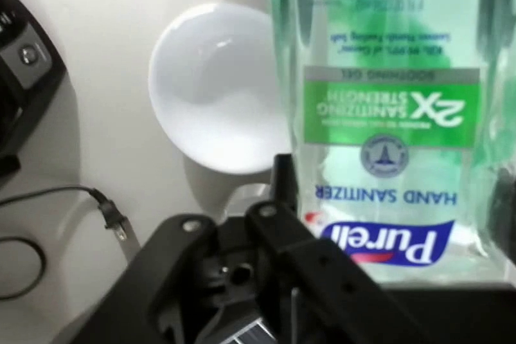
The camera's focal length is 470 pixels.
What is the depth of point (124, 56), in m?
0.416
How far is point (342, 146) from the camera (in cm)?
13.8
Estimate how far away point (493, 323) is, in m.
0.086
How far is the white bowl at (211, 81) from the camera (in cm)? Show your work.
Actual span ≈ 13.7 cm
Opposite edges: (202, 5), (227, 173)
Apparent span = √((227 − 202)² + (173 − 5)²) = 170 px
Depth = focal length × actual span ÷ apparent span = 470 × 13.7 ÷ 170 = 37.9 cm
